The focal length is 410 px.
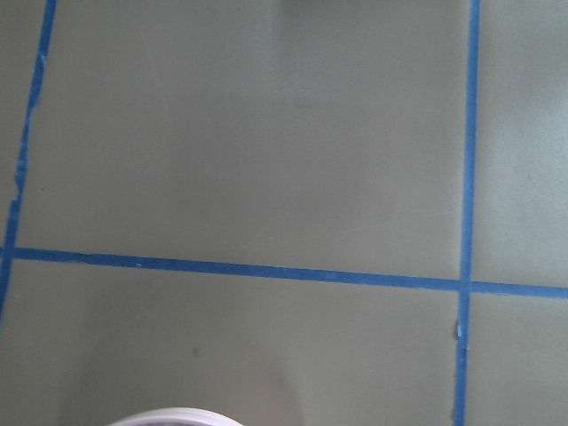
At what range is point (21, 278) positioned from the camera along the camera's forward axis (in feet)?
1.153

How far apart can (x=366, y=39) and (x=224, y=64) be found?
13.7 centimetres

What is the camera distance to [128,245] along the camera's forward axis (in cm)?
35.8

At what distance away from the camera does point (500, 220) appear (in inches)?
14.82

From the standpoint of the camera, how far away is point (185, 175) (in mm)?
368

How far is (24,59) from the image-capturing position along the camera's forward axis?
0.373 metres

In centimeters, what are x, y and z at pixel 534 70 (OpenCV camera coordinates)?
(24.1, -13.6, 39.4)

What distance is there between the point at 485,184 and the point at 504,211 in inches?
1.21

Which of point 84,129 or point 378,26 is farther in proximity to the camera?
point 378,26

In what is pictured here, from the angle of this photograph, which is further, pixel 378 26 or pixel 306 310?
pixel 378 26

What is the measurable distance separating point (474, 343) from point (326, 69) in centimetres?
28.2

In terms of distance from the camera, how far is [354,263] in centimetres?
36.6

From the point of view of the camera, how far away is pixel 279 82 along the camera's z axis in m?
0.381

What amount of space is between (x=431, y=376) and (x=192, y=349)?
0.209 meters

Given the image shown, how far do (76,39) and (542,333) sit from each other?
50.1 centimetres

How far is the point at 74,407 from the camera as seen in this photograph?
1.122 ft

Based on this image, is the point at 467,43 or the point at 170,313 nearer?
the point at 170,313

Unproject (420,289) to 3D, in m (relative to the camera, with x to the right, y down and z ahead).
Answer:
(0.120, 0.070, 0.366)

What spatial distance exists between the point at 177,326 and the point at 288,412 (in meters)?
0.120

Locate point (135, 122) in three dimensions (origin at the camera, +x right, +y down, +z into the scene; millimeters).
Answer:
(-135, -81, 371)

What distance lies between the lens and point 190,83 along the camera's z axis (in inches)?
14.85
